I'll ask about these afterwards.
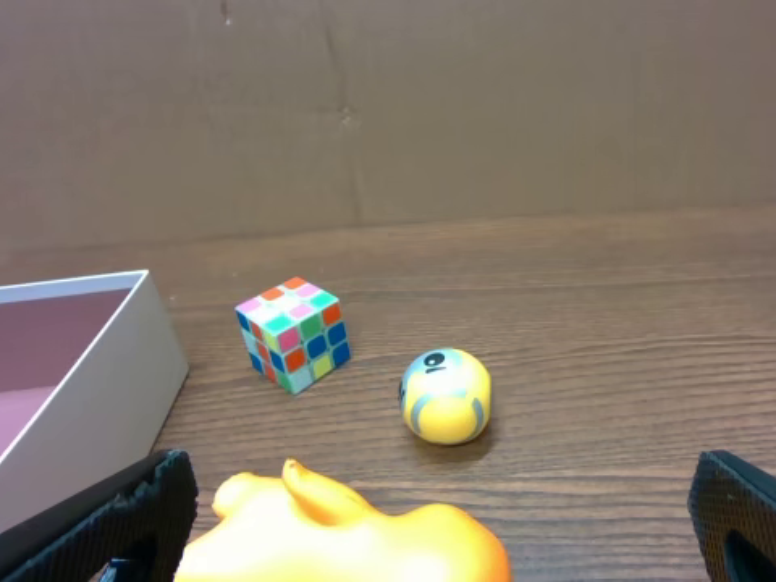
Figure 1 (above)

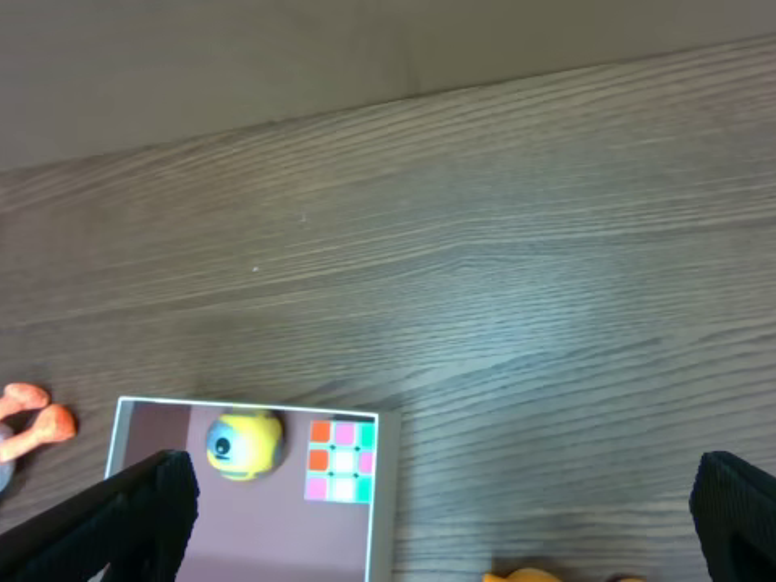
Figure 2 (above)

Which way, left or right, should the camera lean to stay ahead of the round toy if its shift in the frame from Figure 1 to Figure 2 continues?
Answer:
left
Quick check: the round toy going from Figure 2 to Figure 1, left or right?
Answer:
right
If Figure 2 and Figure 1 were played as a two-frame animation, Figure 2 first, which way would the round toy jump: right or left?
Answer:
right
